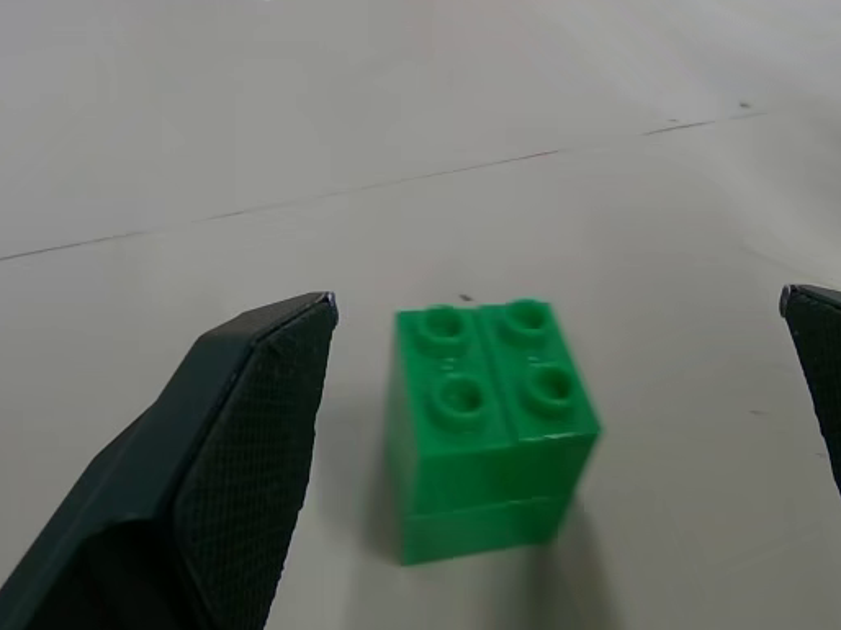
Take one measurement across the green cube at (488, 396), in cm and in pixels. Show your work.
True span ≈ 5.1 cm
Edge pixels: (478, 306), (507, 547)
Span in pixels = √((507 − 478)² + (547 − 306)²) = 243 px
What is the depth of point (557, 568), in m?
0.14
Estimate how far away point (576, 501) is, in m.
0.15
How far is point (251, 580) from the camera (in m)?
0.07
